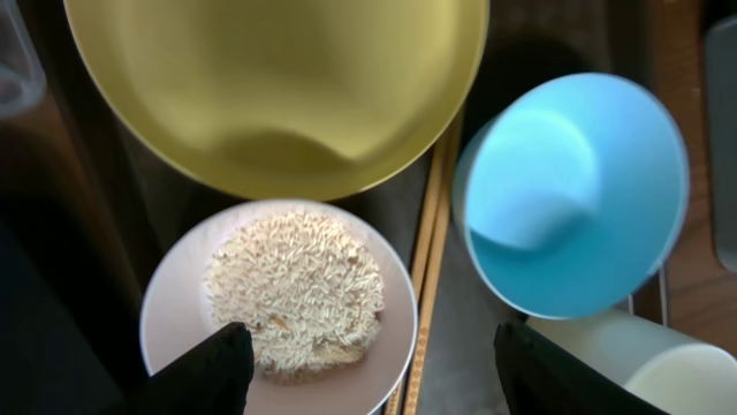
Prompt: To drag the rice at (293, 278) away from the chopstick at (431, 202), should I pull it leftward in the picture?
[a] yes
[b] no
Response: a

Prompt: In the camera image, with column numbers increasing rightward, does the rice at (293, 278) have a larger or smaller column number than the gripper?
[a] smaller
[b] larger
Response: a

